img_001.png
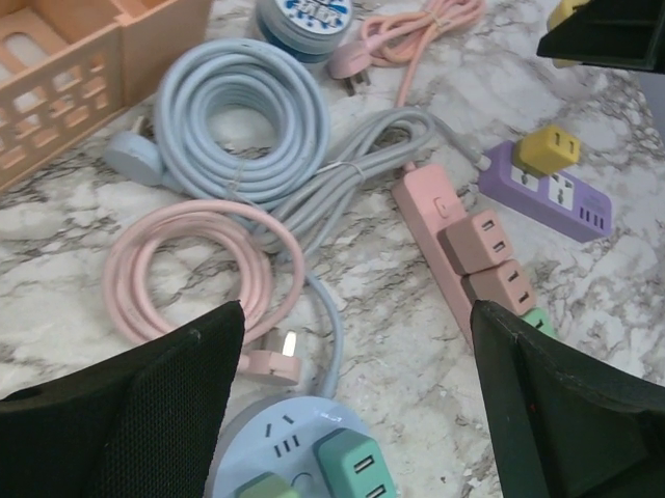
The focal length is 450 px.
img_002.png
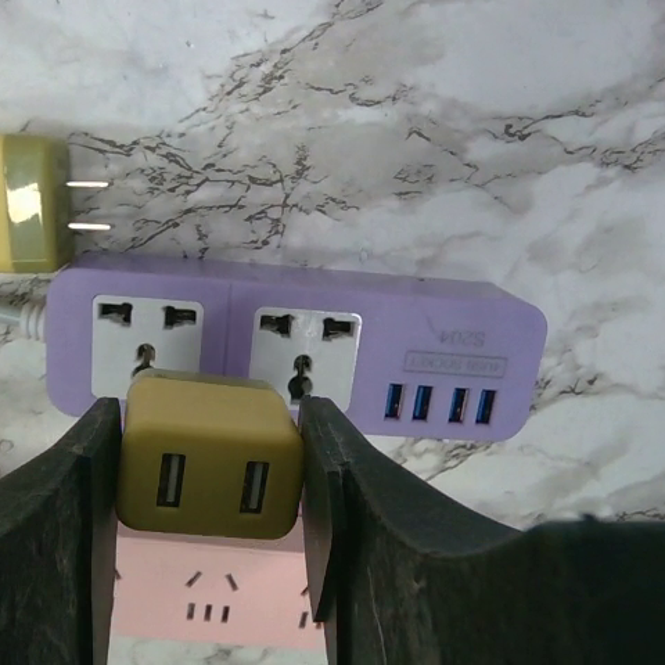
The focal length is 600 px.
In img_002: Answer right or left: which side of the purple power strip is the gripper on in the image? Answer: left
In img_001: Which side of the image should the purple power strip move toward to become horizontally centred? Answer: left
